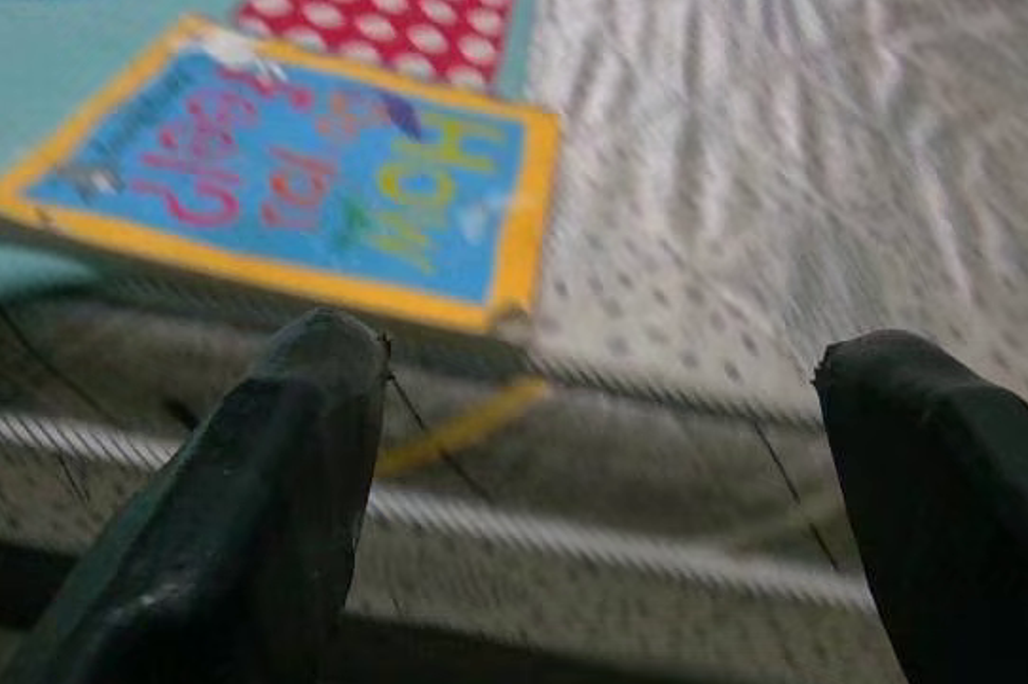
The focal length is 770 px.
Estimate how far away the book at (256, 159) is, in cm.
30.2
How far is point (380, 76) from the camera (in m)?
0.381
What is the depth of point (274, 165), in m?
0.313
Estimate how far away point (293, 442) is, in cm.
6.7
